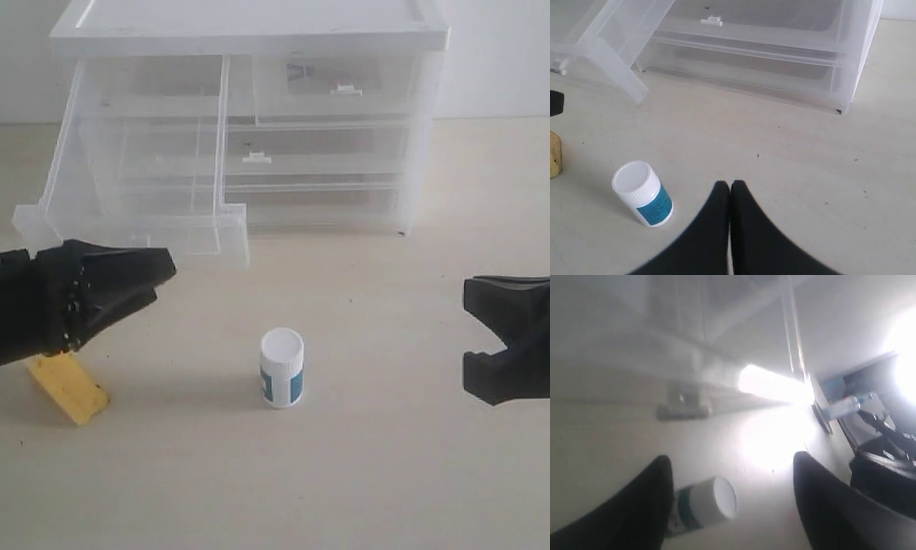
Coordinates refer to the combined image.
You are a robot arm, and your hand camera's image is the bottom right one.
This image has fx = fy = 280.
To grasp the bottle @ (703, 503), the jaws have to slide left.
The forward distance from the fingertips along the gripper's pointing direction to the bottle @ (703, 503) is 2.6 inches.
